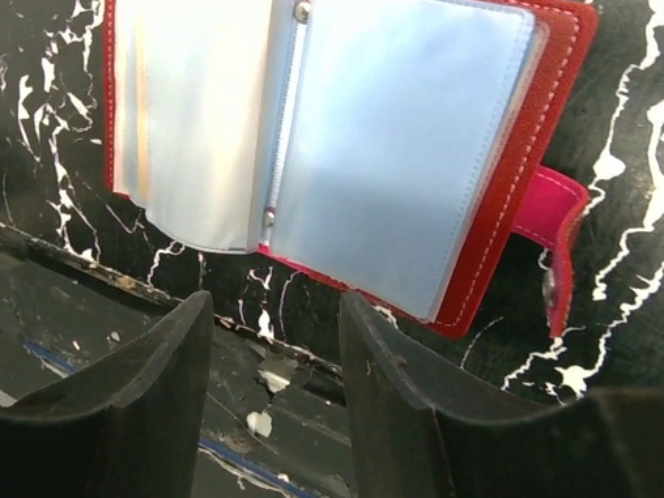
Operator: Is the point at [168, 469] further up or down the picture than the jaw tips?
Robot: down
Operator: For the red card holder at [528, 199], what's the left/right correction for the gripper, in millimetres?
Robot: right by 74 millimetres
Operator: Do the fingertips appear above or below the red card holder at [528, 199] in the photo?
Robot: below
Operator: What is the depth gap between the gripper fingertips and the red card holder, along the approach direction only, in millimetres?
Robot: around 23 millimetres
